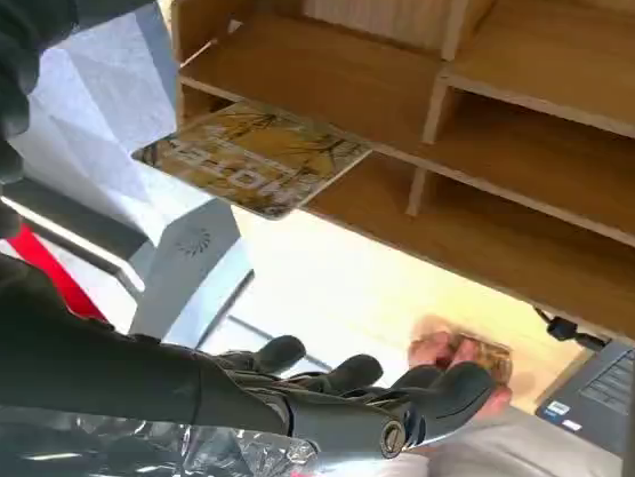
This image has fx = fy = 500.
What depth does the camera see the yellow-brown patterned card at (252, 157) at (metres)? 0.151
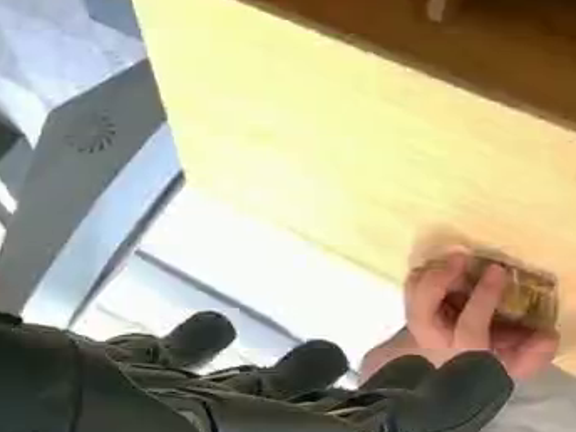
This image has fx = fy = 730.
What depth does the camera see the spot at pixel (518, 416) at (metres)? 0.771
